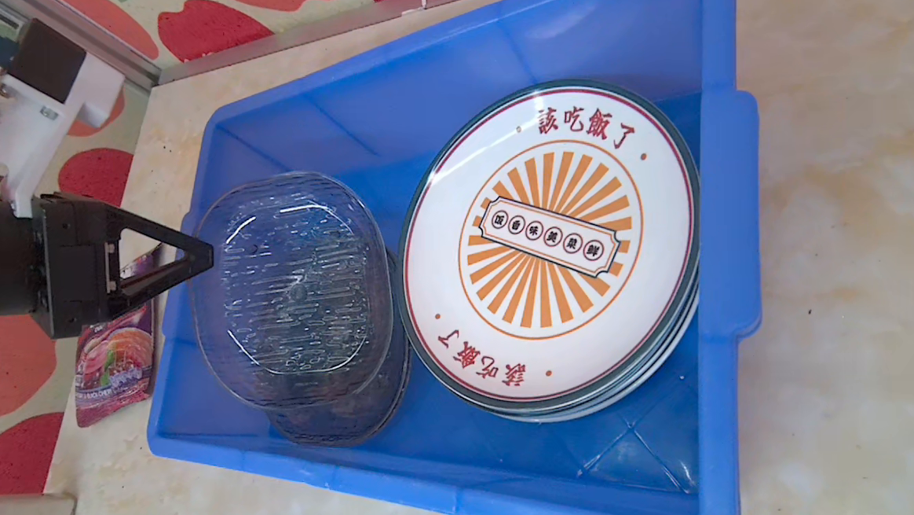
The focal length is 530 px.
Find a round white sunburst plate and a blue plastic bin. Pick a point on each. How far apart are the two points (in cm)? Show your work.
Round white sunburst plate: pixel (552, 247), depth ≈ 29.9 cm
Blue plastic bin: pixel (641, 43), depth ≈ 27.5 cm
Difference across the image ≈ 10.5 cm
Depth difference = 29.9 − 27.5 = 2.4 cm
Total distance = √(difference across the image² + depth difference²) = √(10.5² + 2.4²) = 10.8 cm
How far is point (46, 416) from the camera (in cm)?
67.8
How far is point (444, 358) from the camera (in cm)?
31.3
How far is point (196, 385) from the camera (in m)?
0.388
